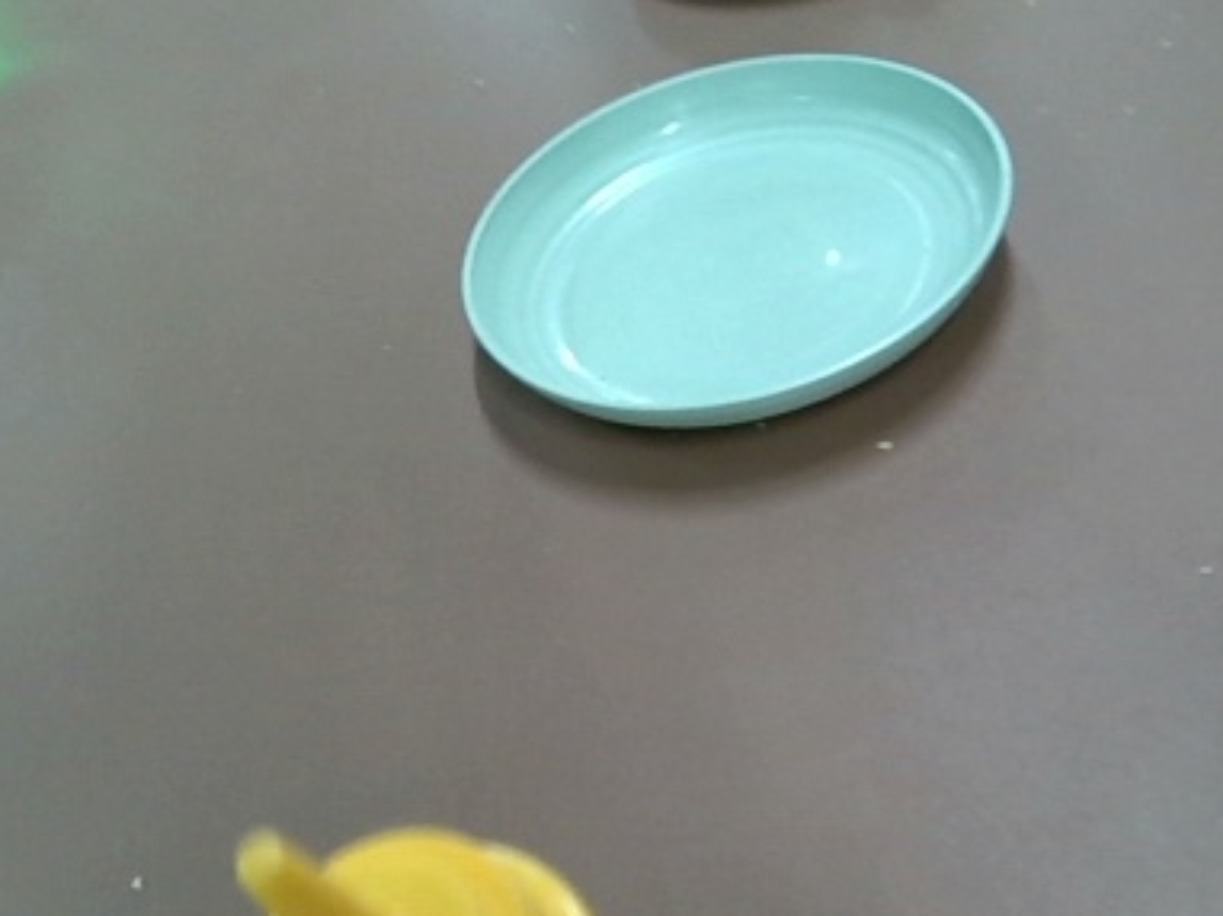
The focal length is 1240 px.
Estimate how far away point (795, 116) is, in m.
0.488
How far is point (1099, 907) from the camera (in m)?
0.289
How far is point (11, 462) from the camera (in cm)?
48.3
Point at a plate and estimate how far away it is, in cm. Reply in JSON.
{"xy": [750, 235], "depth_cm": 46.0}
